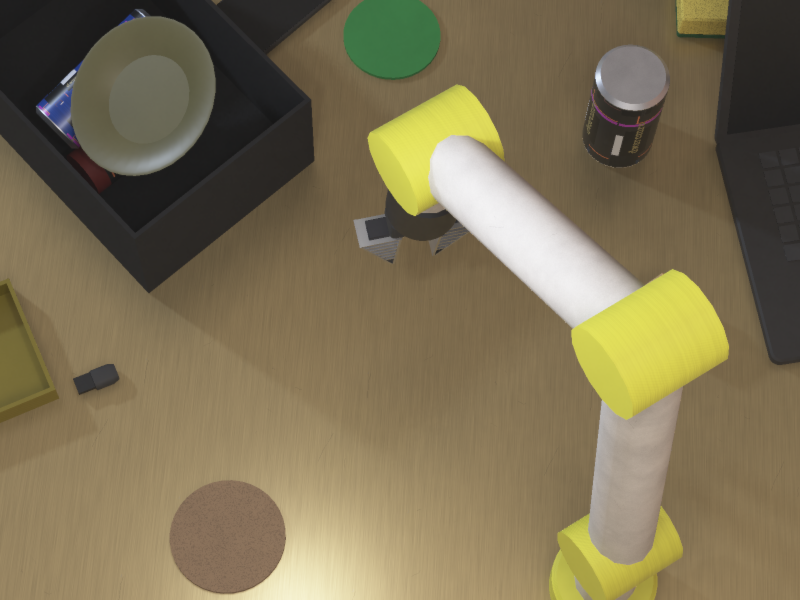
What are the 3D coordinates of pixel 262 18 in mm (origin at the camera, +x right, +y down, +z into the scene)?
(-131, -269, 1891)

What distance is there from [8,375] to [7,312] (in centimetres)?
6.0

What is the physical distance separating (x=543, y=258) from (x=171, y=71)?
0.56m

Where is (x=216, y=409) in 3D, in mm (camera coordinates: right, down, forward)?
(-162, 97, 1749)

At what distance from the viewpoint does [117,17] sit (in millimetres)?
1895

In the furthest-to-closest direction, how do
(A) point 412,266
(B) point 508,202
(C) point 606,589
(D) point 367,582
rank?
(A) point 412,266 → (D) point 367,582 → (C) point 606,589 → (B) point 508,202

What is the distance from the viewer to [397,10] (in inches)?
74.88

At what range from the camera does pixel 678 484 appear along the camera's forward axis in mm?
1730

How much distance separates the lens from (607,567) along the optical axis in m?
1.53

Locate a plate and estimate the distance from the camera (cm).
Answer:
(143, 96), 175.0 cm

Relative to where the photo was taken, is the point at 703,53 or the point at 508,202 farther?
the point at 703,53

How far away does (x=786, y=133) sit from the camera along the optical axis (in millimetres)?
1849

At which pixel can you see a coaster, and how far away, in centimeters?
[391,37], 189.1 centimeters

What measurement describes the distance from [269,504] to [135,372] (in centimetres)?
17.3

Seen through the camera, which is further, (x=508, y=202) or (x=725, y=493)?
(x=725, y=493)

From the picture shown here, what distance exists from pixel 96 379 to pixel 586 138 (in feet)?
1.64

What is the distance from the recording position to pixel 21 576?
1.69 meters

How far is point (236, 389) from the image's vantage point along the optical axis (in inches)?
69.14

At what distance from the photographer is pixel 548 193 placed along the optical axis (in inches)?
72.24
